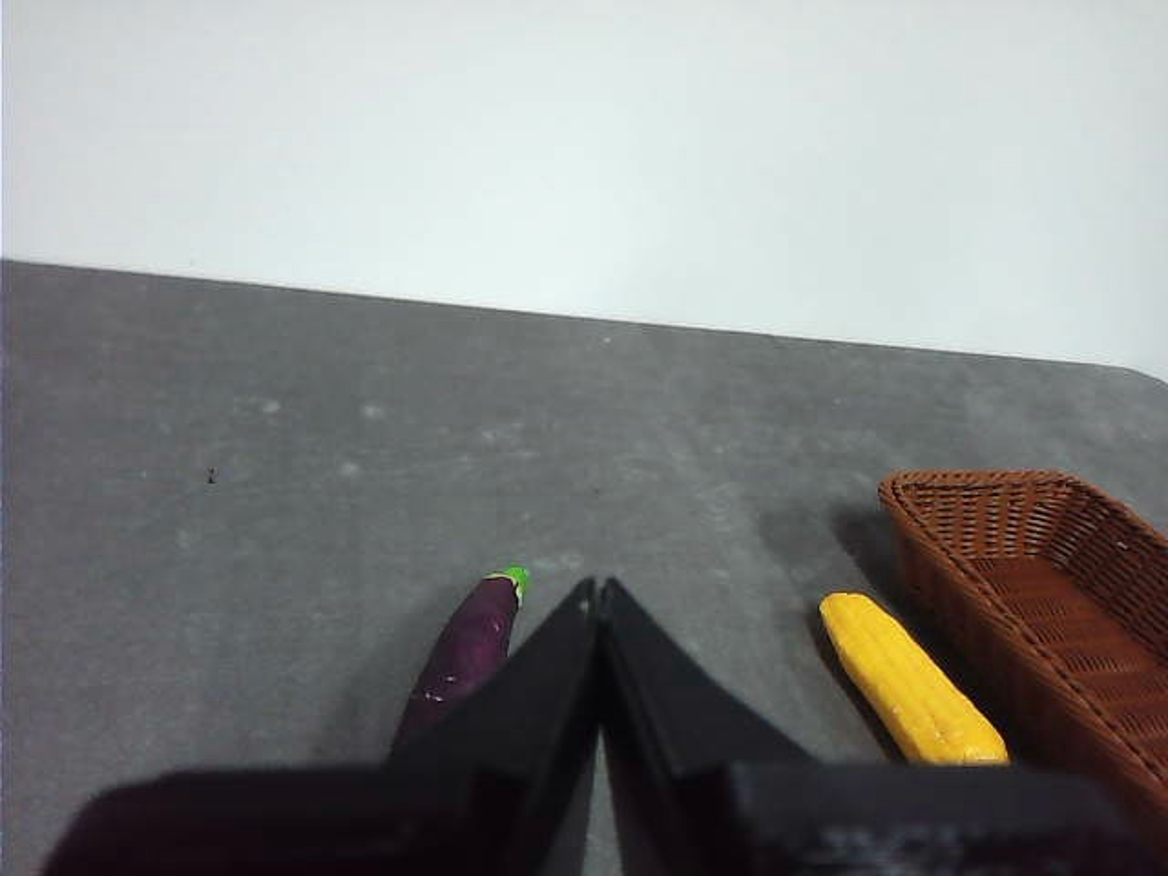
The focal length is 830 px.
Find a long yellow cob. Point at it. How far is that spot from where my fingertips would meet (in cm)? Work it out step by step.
Where the fingertips would meet: pixel (597, 606), depth: about 13.3 cm
Long yellow cob: pixel (931, 719), depth: about 38.9 cm
Forward = object depth - fingertip depth = 38.9 - 13.3 = 25.6 cm
Right of the fingertips: about 15.6 cm
Down from the fingertips: about 10.4 cm
Straight-line distance = sqrt(forward^2 + right^2 + down^2) = sqrt(25.6^2 + 15.6^2 + 10.4^2) = 31.7 cm
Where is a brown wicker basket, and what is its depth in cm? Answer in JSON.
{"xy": [1032, 566], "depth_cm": 57.3}
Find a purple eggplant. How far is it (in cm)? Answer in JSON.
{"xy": [468, 652], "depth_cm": 36.5}
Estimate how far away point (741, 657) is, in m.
0.45
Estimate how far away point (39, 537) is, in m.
0.41
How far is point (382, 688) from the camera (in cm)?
38.2
